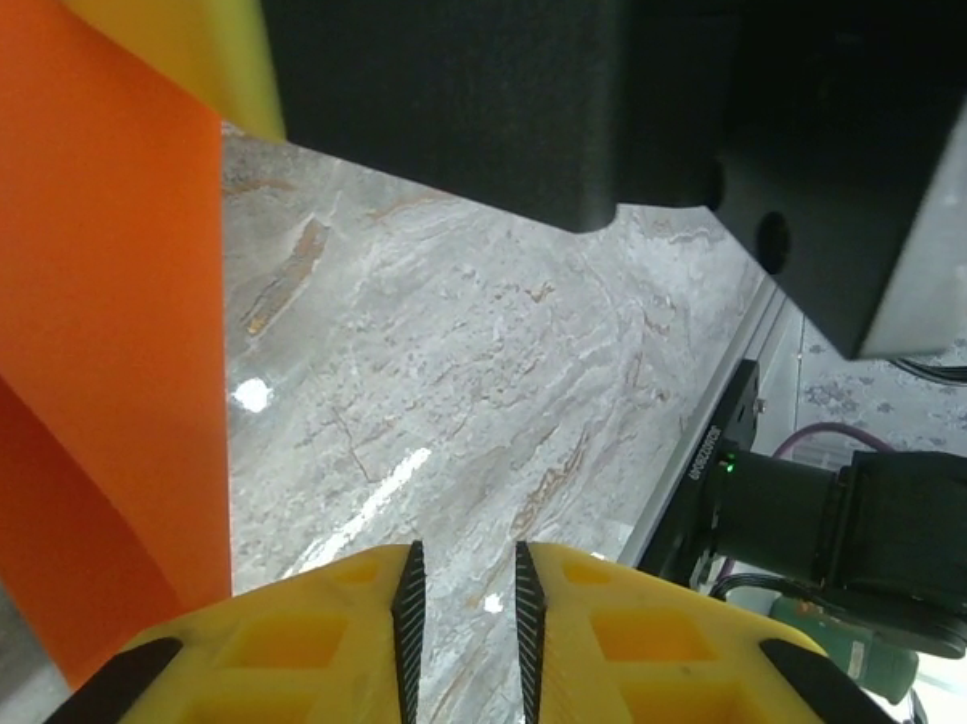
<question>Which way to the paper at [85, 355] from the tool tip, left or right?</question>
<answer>left</answer>
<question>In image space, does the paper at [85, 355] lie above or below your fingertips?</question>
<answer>above</answer>
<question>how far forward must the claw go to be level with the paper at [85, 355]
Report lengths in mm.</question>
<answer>5</answer>
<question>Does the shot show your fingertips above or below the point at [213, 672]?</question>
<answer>above</answer>
